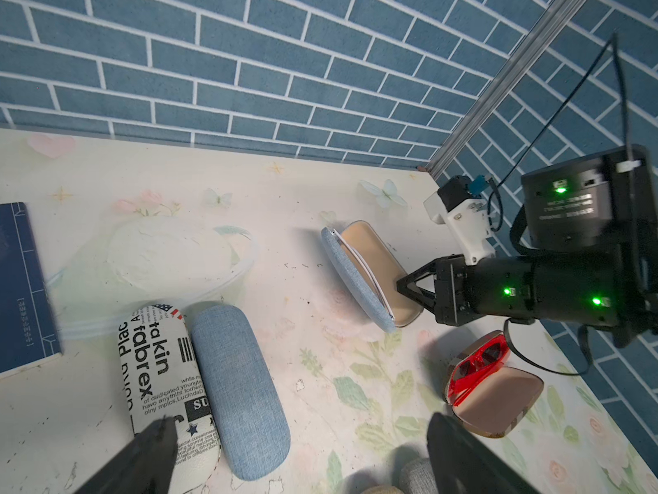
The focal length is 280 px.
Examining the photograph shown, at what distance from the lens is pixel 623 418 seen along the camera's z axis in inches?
21.75

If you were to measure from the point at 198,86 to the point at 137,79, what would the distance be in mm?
84

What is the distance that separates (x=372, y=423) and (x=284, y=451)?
0.125 metres

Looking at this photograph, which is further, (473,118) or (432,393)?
(473,118)

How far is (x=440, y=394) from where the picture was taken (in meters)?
0.389

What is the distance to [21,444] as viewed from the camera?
186 mm

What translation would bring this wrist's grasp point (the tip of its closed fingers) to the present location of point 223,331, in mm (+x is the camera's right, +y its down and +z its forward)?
(-99, 26, 179)

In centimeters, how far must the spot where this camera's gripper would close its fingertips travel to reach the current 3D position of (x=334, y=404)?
25.3

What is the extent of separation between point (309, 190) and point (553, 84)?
0.539m

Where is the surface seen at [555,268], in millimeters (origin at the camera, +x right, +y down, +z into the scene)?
(181, 17, 242)

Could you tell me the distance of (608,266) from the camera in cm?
21.9

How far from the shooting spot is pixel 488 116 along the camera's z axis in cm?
72.1

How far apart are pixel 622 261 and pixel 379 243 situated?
0.260m

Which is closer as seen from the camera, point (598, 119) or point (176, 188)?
point (176, 188)

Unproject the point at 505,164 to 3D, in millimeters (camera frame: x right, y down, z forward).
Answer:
(405, -178, 699)

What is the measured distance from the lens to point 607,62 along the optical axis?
22.27 inches

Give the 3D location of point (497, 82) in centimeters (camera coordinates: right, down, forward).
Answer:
(37.1, -34.1, 67.9)

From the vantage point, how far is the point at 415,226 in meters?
0.611

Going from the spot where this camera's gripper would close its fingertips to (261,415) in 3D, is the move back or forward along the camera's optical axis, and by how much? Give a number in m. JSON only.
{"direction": "forward", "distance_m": 0.148}

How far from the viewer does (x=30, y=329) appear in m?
0.224

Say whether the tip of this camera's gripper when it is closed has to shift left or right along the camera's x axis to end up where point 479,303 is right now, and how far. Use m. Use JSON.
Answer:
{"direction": "right", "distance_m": 0.154}

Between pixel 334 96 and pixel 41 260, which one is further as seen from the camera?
pixel 334 96

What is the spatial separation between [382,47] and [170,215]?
44.5 cm

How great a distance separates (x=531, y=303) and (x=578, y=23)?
62.0 cm

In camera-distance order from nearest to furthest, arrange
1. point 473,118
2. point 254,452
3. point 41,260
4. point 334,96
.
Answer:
point 254,452 < point 41,260 < point 334,96 < point 473,118

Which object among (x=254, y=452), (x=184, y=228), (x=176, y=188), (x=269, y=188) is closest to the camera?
(x=254, y=452)

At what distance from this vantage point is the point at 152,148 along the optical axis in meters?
0.419
